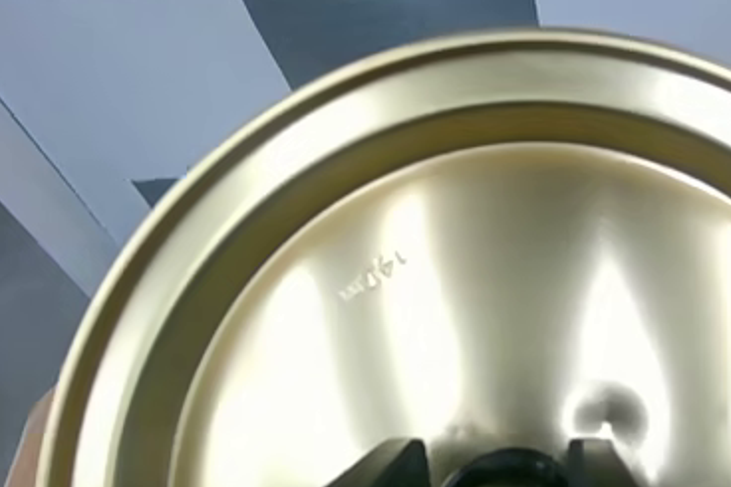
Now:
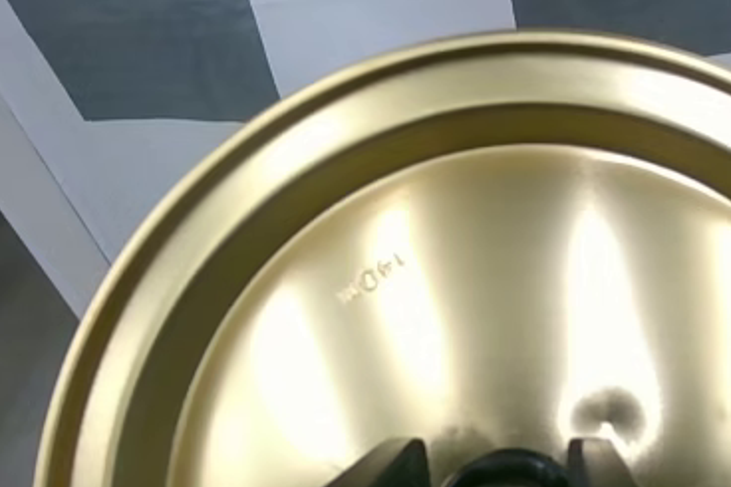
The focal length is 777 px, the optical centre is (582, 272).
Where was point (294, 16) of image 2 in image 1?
out of view
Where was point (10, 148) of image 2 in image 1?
out of view
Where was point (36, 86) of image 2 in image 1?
out of view
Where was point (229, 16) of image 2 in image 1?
out of view
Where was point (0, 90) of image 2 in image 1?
out of view
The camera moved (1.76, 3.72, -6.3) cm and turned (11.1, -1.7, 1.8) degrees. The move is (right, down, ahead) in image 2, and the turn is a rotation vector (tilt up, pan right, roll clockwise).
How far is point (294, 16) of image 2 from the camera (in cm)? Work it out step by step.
In image 1: out of view, so can't triangulate
Estimated depth ≈ 47.7 cm
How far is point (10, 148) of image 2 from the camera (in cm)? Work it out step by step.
In image 1: out of view, so can't triangulate
Estimated depth ≈ 52.0 cm
